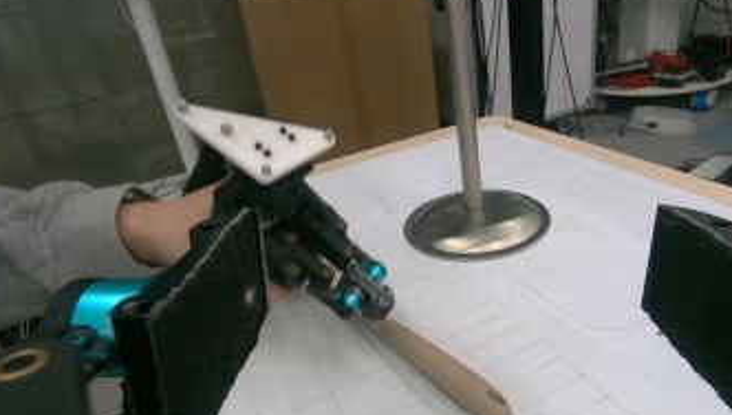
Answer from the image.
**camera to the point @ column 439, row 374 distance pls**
Roughly 29.0 centimetres

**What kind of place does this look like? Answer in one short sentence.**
It looks like an indoor lab or workshop with cables and equipment in the background.

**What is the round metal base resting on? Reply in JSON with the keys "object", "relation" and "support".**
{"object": "round metal base", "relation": "on", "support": "white table top"}

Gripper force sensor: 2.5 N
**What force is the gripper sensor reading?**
2.5 N

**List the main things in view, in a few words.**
Black gripper jaws, a gloved-looking mechanical hand device, a wooden handle, a metal pole stand, a table, cardboard

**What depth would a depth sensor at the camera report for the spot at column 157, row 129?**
Roughly 301.8 centimetres

